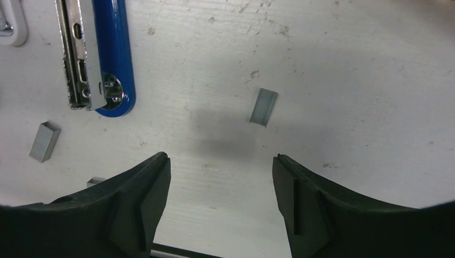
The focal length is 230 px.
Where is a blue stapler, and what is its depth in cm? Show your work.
Position in the image: (92, 19)
Edges: (63, 61), (130, 53)
Apparent span = √((130 − 63)² + (61 − 53)²) = 67 px
True span ≈ 4.2 cm
Depth = focal length × true span ÷ apparent span = 230 × 4.2 ÷ 67 = 14.4 cm
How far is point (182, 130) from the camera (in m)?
0.184
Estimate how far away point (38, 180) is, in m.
0.218
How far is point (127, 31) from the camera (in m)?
0.162
